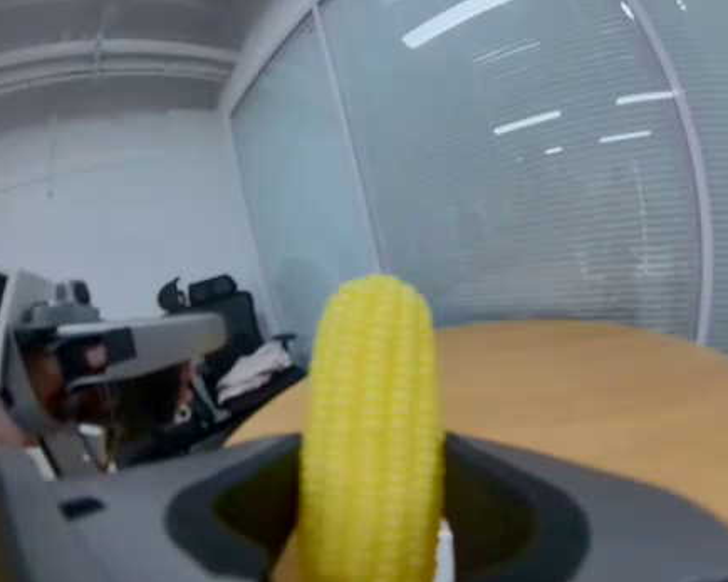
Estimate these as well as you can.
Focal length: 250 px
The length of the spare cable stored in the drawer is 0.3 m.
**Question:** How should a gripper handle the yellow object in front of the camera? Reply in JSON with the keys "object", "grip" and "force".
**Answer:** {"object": "corn cob", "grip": "close the jaws on opposite sides around the middle", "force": "gentle but firm"}

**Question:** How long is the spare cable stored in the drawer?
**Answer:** 0.3 m

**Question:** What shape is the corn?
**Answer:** The corn is a long, roughly cylindrical shape with a rounded top.

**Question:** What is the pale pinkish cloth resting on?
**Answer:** The pale pinkish cloth is resting on a black office chair.

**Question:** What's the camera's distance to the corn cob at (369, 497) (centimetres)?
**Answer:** Approximately 6.7 cm

